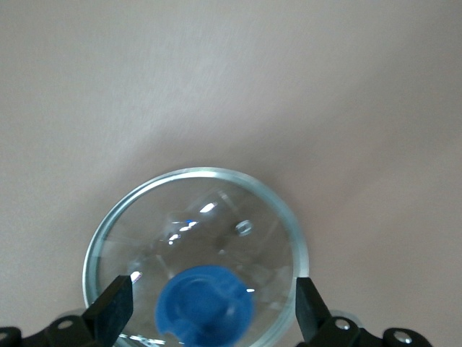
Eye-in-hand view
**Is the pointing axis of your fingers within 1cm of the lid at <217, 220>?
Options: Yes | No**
No

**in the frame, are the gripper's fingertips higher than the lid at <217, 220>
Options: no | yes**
no

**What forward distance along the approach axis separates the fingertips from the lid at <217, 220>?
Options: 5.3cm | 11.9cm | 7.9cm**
5.3cm

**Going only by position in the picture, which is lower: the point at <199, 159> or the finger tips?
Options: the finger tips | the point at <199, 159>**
the finger tips

